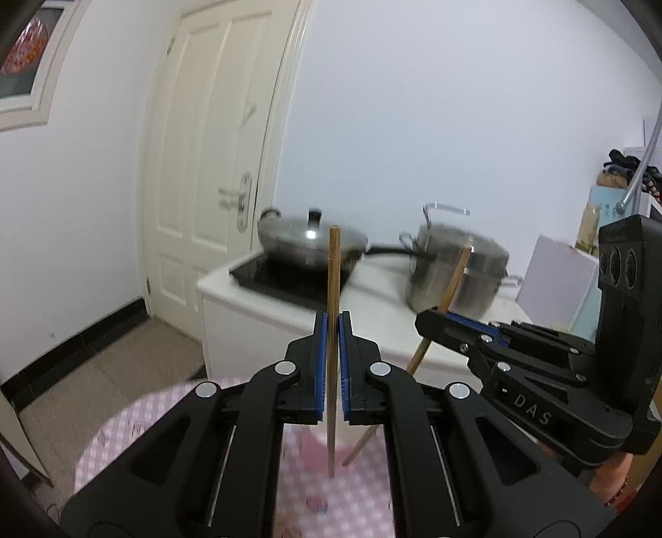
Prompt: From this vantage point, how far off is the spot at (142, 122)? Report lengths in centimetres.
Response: Roughly 103.3 cm.

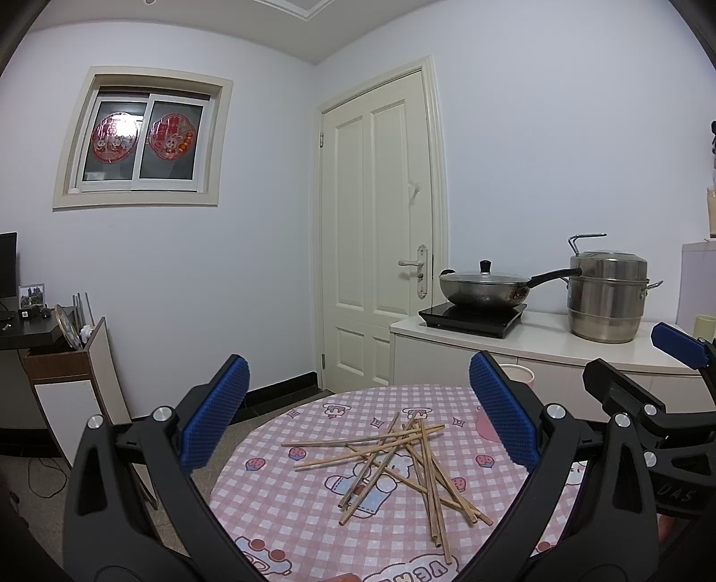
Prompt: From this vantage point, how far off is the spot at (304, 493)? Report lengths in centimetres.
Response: Roughly 26.0 cm.

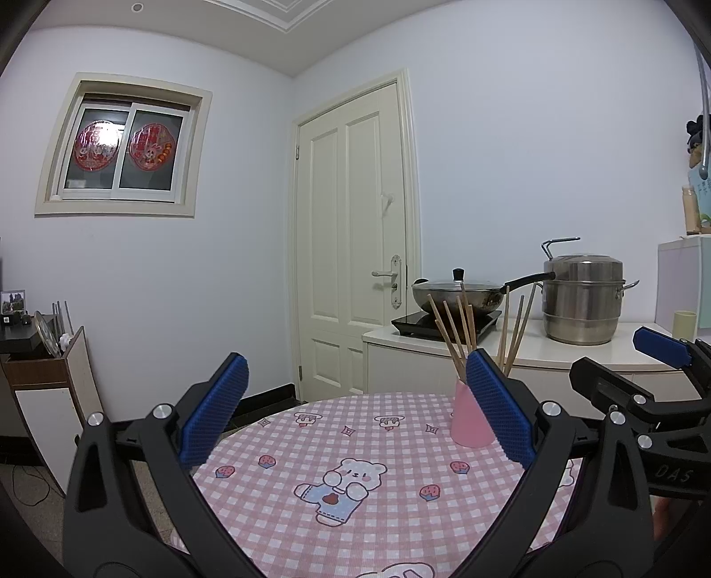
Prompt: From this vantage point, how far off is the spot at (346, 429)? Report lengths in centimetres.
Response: Roughly 42.3 cm.

